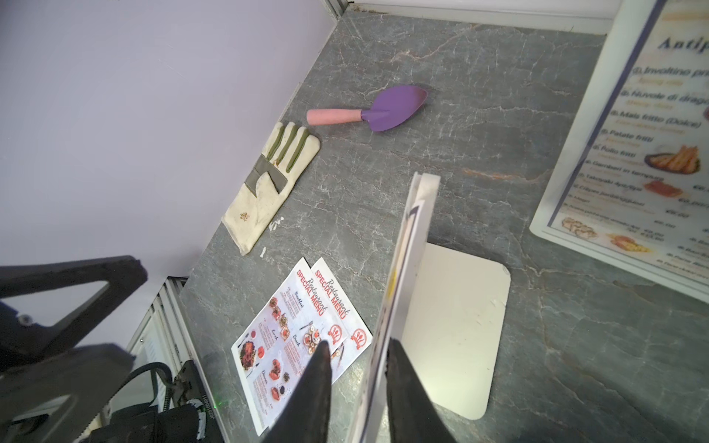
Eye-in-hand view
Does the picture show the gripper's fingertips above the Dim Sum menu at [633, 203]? no
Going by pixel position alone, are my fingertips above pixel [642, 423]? yes
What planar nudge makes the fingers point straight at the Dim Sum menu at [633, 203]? right: 19.0 cm; up: 1.8 cm
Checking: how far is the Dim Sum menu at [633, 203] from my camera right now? 17.1 cm
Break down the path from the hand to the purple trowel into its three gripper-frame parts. right: 6.0 cm; up: 6.2 cm; forward: 35.2 cm
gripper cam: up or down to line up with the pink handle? up
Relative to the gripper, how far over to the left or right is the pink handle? left: 6.9 cm
